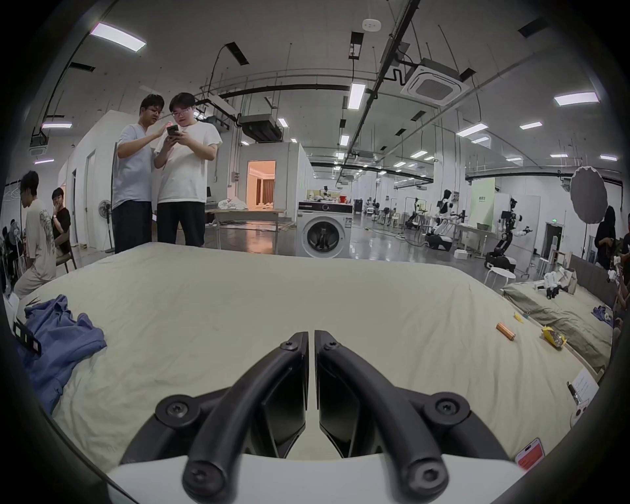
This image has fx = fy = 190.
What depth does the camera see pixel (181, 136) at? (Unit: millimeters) 842 millimeters
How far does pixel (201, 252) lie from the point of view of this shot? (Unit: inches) 33.5 inches
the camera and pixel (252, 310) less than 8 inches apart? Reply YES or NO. NO
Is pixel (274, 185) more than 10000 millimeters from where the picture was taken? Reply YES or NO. NO
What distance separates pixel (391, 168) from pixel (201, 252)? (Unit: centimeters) 804.8 centimeters
